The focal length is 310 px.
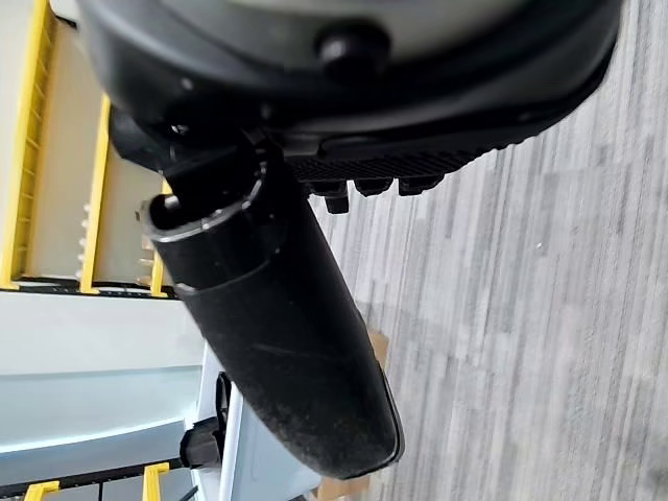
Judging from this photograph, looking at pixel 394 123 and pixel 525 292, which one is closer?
pixel 394 123

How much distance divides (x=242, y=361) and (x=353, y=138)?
0.179 feet

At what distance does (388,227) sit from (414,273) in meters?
0.200

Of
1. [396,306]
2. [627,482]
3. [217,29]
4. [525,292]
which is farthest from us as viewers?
[396,306]

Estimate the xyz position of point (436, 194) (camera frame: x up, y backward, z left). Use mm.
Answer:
(184, -874, -288)

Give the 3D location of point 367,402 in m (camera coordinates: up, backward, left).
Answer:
(-0.039, -0.086, -0.009)

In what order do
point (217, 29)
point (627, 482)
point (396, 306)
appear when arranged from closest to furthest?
point (217, 29) → point (627, 482) → point (396, 306)

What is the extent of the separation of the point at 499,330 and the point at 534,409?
16.0 centimetres

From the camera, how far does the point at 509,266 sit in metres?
0.680

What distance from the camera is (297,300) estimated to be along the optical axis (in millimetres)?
68

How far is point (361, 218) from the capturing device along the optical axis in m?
1.176

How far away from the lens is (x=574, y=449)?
0.543 meters

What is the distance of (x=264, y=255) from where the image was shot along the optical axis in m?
0.062

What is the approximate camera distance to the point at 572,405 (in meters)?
0.555

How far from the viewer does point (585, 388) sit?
1.778ft

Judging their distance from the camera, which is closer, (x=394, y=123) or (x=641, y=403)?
(x=394, y=123)

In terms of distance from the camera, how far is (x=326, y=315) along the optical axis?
72 mm

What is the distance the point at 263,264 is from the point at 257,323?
0.55 inches

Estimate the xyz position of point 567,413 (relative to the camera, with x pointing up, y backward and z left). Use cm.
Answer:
(-27.6, -56.0, -42.0)

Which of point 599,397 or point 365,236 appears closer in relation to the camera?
point 599,397

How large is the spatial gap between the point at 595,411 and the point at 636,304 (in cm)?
19.3

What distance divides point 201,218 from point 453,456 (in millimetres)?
885

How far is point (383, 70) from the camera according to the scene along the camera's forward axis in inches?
1.91
